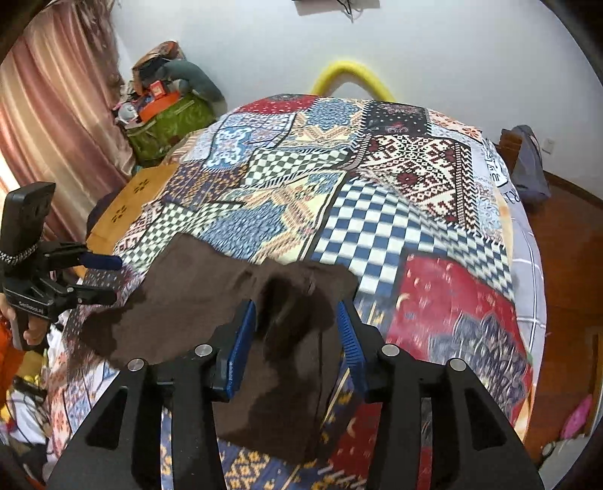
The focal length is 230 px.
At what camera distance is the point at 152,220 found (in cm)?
49.2

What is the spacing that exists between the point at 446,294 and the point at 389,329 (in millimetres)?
58

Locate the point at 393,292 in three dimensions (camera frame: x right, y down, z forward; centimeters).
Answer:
(8.5, 3.7, 18.7)

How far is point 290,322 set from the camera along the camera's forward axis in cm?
17.4

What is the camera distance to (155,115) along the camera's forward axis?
108.5cm

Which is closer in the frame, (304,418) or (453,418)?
(453,418)

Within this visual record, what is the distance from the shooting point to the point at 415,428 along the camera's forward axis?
0.04 meters

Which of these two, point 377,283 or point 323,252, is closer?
point 377,283

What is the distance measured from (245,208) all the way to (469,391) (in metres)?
0.37

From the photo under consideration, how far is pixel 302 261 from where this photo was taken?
22.8 centimetres

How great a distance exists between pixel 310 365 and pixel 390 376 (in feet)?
0.35

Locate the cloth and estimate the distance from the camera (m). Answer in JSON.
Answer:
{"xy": [211, 300], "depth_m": 0.215}

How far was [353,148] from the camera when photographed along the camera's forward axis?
15.69 inches

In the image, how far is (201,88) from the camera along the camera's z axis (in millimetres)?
1174

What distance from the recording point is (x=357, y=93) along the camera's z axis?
1031 millimetres

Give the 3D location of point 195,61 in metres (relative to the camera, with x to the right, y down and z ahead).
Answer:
(-0.680, -1.293, 1.101)

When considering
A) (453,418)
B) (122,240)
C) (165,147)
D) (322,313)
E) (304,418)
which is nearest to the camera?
(453,418)

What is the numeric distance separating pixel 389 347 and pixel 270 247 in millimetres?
204
